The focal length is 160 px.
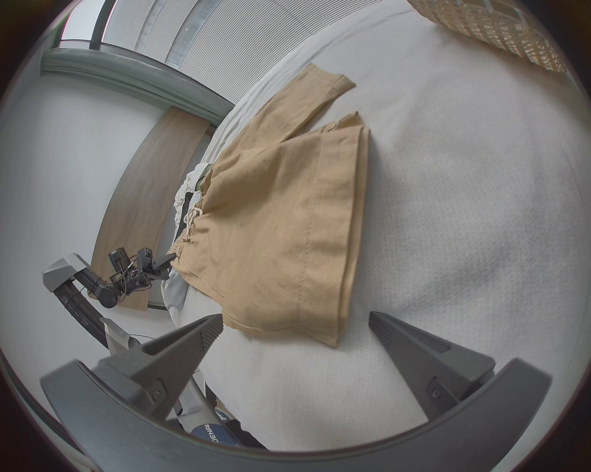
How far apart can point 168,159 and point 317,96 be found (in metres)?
1.196

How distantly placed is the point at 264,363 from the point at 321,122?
0.866ft

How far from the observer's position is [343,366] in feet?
0.262

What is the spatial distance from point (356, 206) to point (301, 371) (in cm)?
12.3

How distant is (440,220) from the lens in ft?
0.213

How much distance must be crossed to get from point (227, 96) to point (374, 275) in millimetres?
1582

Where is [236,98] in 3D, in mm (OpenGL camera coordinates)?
(-471, 1127, -995)

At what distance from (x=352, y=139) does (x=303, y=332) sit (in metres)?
0.140

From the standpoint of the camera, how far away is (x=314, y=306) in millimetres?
83

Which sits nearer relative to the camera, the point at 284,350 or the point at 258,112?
the point at 284,350

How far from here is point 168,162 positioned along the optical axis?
86.9 centimetres

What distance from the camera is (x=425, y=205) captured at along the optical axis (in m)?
0.072

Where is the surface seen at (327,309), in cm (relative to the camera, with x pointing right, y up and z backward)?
(1.8, -3.9, -7.9)

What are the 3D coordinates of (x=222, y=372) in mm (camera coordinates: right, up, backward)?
(-105, -197, -174)

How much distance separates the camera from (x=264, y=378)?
0.389 ft

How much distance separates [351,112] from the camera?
131 mm

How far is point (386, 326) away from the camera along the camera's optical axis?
6.4 cm

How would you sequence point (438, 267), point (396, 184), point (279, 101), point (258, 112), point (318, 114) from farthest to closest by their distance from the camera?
point (258, 112), point (279, 101), point (318, 114), point (396, 184), point (438, 267)

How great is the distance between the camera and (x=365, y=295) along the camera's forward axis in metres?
0.086

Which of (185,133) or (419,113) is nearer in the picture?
(419,113)

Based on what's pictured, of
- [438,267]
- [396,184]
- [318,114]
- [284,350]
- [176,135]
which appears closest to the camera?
[438,267]

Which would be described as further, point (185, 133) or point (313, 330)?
point (185, 133)

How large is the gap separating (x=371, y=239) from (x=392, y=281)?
0.093ft
